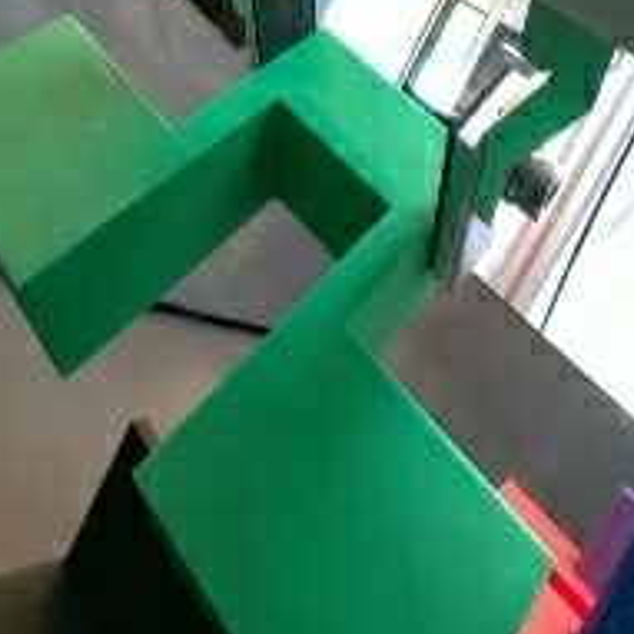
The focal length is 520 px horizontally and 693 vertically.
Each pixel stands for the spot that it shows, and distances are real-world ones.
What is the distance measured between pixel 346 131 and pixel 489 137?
0.046 m

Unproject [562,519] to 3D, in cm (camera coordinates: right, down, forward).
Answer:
(23.2, 14.3, 48.6)

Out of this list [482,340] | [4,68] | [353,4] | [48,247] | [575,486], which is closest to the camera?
[48,247]

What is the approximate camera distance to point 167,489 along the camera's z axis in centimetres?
9.5

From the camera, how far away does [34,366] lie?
0.783 feet

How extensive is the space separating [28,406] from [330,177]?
6.12 inches

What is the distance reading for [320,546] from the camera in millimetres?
92

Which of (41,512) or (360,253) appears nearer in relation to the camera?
(360,253)

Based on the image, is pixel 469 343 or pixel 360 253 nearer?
pixel 360 253

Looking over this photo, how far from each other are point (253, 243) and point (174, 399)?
0.197 m

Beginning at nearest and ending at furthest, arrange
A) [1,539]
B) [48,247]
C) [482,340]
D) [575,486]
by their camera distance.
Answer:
1. [48,247]
2. [1,539]
3. [575,486]
4. [482,340]

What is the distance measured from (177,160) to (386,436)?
0.073 metres

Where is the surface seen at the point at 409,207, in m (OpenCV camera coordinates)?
(0.023, -0.021, 0.127)

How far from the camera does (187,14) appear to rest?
43.4 centimetres

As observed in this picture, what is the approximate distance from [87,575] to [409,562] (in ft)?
0.382

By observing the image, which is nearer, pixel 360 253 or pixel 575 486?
pixel 360 253

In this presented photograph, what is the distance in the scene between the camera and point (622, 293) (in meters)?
1.507

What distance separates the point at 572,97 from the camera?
0.093m

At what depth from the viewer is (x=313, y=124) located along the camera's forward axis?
139 millimetres

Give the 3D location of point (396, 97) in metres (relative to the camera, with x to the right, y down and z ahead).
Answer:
(0.023, -0.047, 0.145)

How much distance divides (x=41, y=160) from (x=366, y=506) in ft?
0.326

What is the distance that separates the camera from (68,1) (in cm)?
32.5

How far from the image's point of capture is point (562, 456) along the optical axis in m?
0.493
